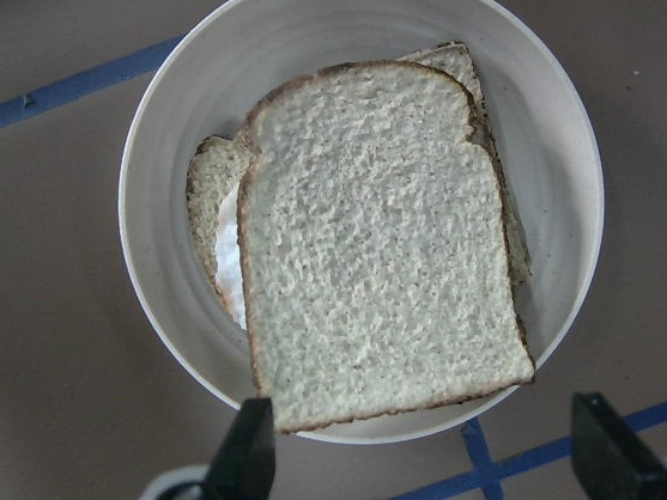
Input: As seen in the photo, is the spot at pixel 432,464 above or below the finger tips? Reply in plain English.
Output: The spot at pixel 432,464 appears below the finger tips in the photo.
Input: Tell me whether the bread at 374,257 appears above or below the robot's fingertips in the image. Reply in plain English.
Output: In the image, the bread at 374,257 is above the robot's fingertips.
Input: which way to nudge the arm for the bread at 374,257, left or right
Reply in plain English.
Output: The bread at 374,257 is positioned to the gripper's left.
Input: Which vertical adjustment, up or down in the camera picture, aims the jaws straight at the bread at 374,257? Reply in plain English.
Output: As shown by the wrist cam, the gripper reaches the bread at 374,257 in aim by moving up.
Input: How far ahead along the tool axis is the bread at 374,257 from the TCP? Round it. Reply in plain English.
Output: For the fingertips to be even with the bread at 374,257, the arm must advance 5 centimeters.
